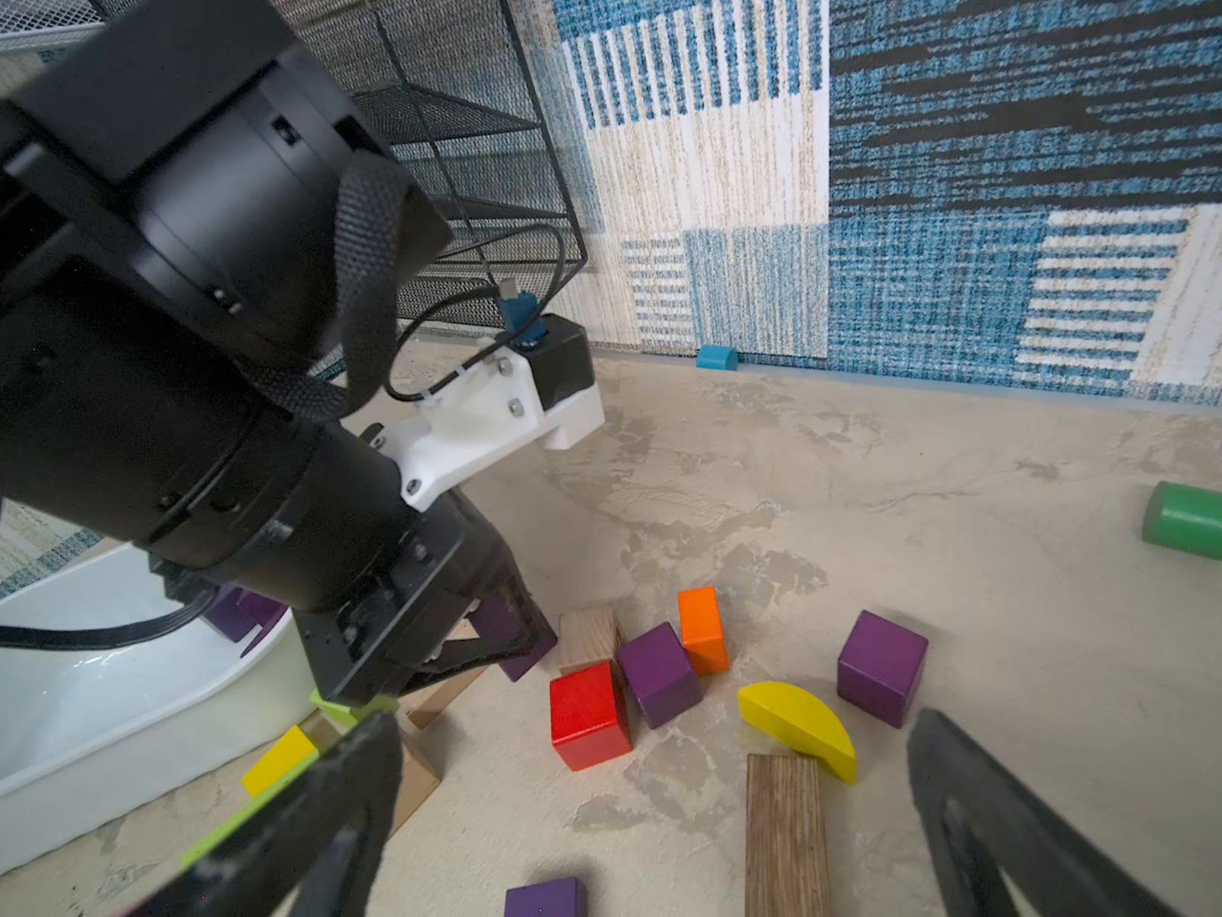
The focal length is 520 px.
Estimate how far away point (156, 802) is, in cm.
28.1
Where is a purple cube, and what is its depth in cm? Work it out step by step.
Pixel: (881, 660)
Endpoints: (862, 708), (901, 627)
Apparent size = sqrt((901 - 862)**2 + (708 - 627)**2) = 90 px
Real size ~ 3.8 cm
Distance from the camera = focal length * real size / apparent size = 520 * 3.8 / 90 = 22.0 cm
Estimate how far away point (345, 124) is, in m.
0.12
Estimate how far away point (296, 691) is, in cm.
28.1
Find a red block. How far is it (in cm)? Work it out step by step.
Pixel: (591, 720)
Endpoints: (551, 730), (624, 704)
Apparent size = sqrt((624 - 551)**2 + (730 - 704)**2) = 77 px
Real size ~ 3.5 cm
Distance from the camera = focal length * real size / apparent size = 520 * 3.5 / 77 = 23.6 cm
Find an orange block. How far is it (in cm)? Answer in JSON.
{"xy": [703, 641], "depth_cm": 25.0}
